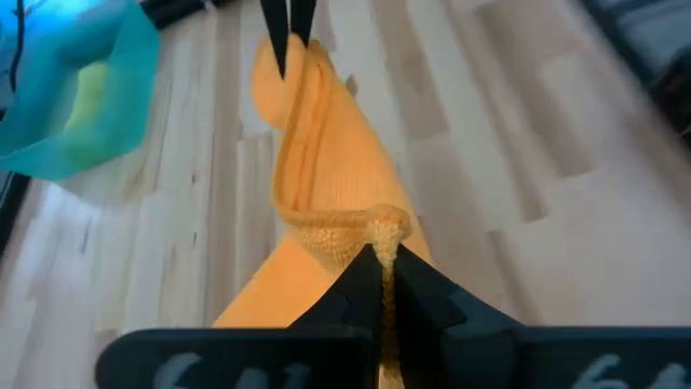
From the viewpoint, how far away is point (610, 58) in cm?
30.2

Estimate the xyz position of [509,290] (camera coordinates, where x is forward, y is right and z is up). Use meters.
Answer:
(0.249, 0.115, -0.066)

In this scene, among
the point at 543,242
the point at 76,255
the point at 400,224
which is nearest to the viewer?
the point at 400,224

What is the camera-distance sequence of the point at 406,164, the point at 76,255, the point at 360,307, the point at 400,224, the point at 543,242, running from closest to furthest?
the point at 360,307
the point at 400,224
the point at 543,242
the point at 406,164
the point at 76,255

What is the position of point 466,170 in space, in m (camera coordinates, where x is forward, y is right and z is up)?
(0.301, 0.102, 0.024)

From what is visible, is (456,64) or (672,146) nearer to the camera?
(672,146)

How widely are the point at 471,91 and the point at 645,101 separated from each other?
13.5 centimetres

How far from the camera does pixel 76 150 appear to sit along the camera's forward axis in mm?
444

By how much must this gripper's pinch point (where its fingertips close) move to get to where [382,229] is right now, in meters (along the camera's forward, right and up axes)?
(-0.012, -0.001, 0.010)

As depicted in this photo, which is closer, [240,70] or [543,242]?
[543,242]

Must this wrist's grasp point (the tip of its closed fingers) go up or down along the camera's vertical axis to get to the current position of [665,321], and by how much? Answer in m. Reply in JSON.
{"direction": "down", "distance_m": 0.057}

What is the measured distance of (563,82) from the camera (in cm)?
30.8

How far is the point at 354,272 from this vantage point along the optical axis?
0.268 ft

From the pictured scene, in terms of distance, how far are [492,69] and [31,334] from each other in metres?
0.558

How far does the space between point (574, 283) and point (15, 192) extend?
688mm

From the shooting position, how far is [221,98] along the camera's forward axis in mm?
452

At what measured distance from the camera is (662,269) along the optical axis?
22.6cm

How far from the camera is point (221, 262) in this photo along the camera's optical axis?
1.117 feet

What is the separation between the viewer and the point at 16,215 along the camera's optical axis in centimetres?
48.6

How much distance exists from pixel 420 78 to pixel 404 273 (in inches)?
12.52

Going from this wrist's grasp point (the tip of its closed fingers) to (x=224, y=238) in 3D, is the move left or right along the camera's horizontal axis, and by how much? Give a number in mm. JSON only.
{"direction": "left", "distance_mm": 136}

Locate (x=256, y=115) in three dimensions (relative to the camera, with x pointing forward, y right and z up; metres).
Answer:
(0.417, -0.110, 0.100)

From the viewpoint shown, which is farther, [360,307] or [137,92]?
[137,92]

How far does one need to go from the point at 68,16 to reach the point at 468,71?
611 mm

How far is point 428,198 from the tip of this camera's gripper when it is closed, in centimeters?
20.1

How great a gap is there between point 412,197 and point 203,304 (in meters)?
0.217

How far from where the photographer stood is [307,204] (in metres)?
0.155
